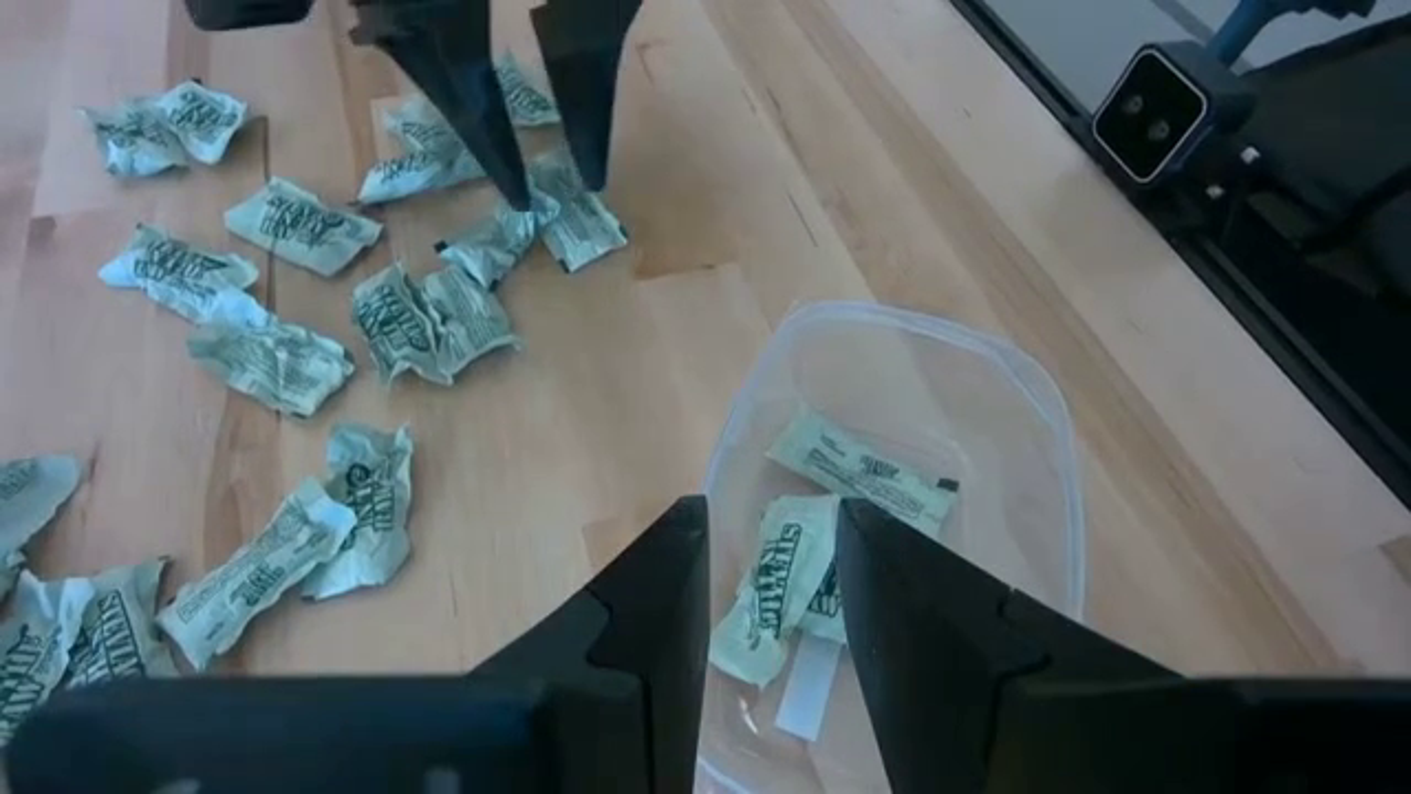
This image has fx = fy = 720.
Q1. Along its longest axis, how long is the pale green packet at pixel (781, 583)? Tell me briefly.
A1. close to 5.5 cm

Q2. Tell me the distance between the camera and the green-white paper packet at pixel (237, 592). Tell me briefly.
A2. About 20.0 cm from the camera.

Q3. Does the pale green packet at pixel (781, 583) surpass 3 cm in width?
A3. nope

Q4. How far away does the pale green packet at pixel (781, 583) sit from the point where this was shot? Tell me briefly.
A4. Around 19.8 cm.

